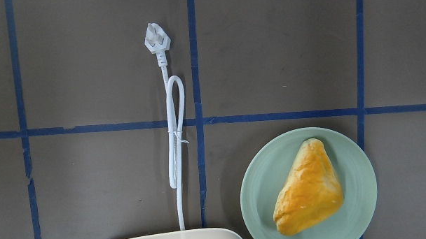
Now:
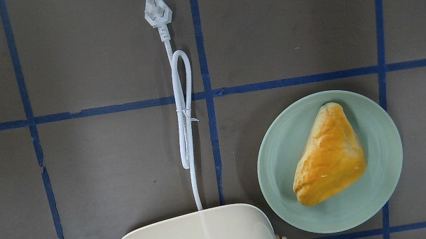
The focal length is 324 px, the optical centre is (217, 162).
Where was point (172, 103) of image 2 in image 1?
[164, 126]
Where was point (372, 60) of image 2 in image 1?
[352, 103]
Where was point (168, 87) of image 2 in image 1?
[162, 111]
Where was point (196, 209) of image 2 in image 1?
[178, 228]
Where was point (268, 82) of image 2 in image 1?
[255, 115]
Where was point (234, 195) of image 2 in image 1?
[216, 219]
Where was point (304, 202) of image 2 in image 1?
[283, 231]
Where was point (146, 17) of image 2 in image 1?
[145, 43]
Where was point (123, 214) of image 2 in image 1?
[105, 231]
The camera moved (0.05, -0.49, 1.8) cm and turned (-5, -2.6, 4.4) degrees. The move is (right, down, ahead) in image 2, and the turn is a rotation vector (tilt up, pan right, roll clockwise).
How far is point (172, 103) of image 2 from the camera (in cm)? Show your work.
Same point in image 1: (164, 126)
Lens distortion: small
Without the rotation = (164, 126) rotated by (5, 2.6, -4.4) degrees = (175, 101)
Shift in x = 175 − 172 = 3 px, too small to triangulate
Depth ≈ 44.1 cm
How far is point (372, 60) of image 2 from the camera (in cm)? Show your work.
Same point in image 1: (352, 103)
Lens distortion: small
Without the rotation = (352, 103) rotated by (5, 2.6, -4.4) degrees = (366, 60)
Shift in x = 366 − 372 = -6 px, too small to triangulate
Depth ≈ 43.7 cm
